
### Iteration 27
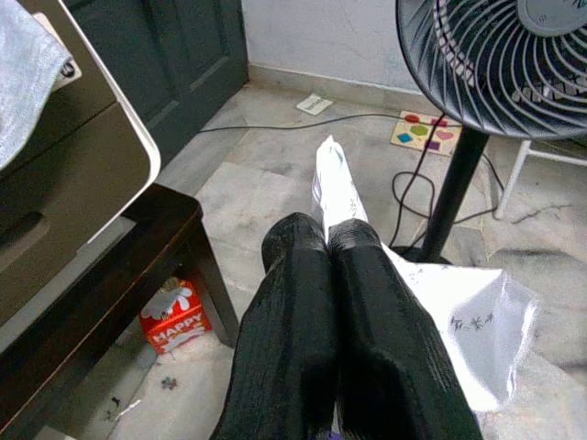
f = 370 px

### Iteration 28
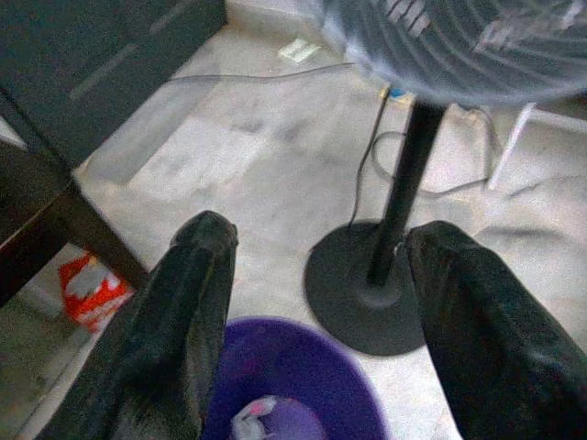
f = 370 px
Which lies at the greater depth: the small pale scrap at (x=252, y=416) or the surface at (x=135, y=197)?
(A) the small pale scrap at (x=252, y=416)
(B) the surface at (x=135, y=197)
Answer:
B
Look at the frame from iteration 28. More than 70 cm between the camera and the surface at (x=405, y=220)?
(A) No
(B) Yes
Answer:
A
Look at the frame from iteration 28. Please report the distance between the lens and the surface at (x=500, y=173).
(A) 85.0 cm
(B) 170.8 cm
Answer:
A
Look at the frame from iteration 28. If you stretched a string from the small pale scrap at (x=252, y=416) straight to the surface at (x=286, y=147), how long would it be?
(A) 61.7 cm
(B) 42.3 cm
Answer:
A
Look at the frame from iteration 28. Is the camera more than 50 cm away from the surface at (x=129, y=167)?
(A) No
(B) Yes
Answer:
B
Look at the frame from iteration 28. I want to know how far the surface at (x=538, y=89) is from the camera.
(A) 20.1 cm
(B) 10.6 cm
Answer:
A
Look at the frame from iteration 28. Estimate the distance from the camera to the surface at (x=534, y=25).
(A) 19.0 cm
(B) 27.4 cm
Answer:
A
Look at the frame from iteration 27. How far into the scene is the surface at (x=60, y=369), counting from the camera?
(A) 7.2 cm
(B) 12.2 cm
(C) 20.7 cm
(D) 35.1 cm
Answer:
D
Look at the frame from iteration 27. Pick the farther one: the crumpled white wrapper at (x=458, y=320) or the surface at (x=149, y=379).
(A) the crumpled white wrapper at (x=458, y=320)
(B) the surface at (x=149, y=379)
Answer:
B
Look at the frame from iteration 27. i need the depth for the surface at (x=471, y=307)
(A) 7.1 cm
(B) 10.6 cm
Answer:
B
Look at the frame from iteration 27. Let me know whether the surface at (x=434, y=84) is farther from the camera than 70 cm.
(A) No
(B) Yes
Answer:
A
